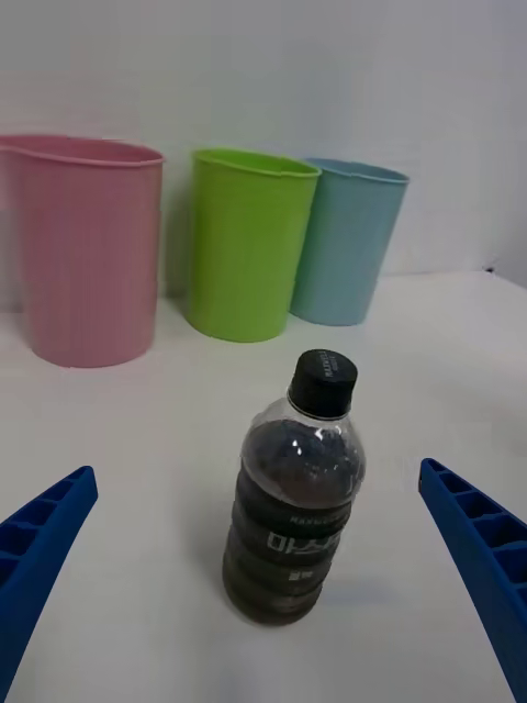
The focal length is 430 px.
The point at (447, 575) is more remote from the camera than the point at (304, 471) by 0.11 m.
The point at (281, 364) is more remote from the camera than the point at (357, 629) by 0.28 m.
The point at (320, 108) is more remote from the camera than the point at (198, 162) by 0.13 m.
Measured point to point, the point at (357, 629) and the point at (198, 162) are 0.48 m apart.
